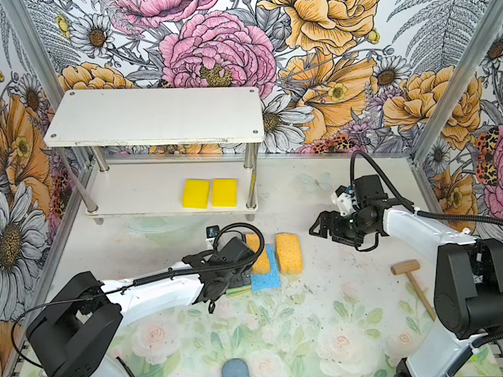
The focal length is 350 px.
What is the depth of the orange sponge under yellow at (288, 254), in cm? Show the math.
True size ≈ 12.6 cm
Edges: (286, 232), (291, 275)
Size in pixels = √((291 - 286)² + (275 - 232)²) = 43 px
Distance = focal length × true size / size in pixels = 350 × 12.6 / 43 = 102.6 cm
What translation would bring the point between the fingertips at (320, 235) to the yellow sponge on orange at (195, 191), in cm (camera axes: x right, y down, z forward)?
-35.3, -11.9, 8.6
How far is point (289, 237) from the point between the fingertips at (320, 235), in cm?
9.0
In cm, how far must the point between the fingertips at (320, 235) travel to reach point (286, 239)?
9.8
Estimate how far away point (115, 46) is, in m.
0.978
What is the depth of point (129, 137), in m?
0.794
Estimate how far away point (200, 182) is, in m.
1.060
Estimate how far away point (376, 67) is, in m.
1.028
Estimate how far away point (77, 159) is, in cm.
124.3
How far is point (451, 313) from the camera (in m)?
0.509
